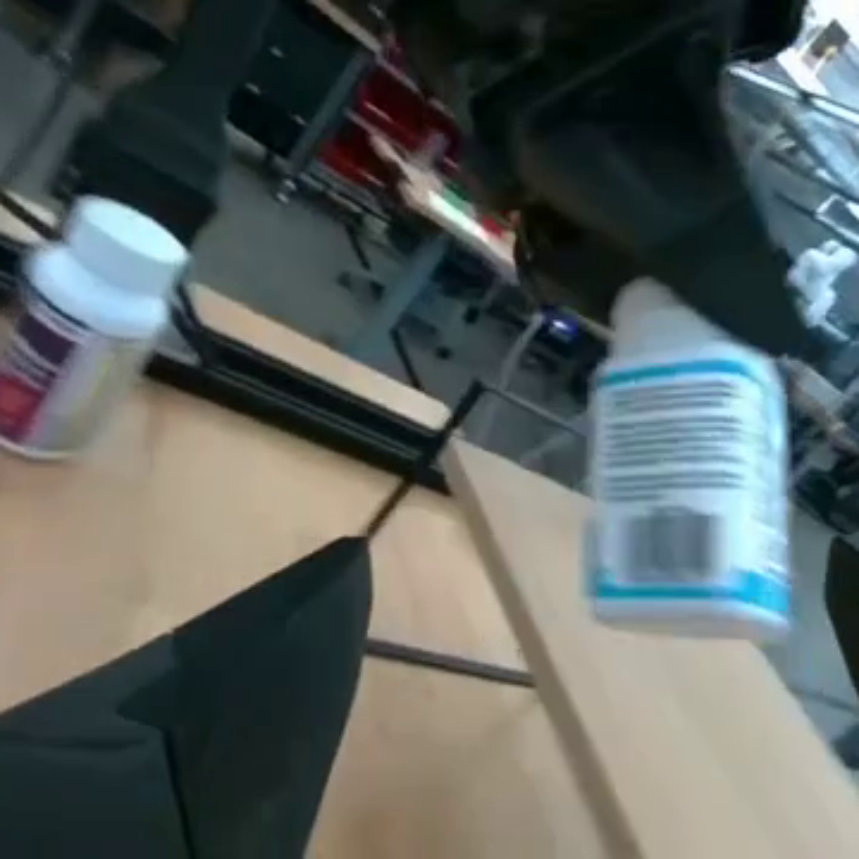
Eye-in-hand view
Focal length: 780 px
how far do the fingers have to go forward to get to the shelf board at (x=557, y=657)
Counting only the direction the gripper points, the shelf board at (x=557, y=657) is ahead of the jaw tips by 0.144 meters.
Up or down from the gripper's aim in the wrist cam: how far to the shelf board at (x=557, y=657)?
According to the wrist camera, the shelf board at (x=557, y=657) sits relative to the claw's center line at 0.123 meters down.
